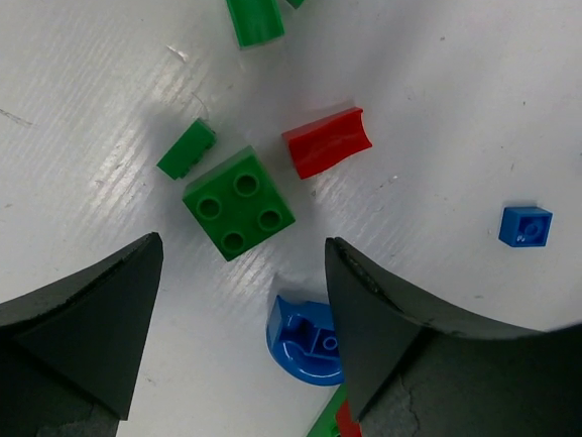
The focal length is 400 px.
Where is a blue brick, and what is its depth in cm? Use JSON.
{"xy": [526, 226], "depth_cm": 17.0}
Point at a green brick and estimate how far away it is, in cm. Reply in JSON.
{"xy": [238, 202], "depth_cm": 14.4}
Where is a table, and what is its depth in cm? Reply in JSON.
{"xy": [59, 75], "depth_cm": 14.7}
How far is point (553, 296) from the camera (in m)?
0.192
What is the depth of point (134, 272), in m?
0.118
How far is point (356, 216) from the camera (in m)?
0.172
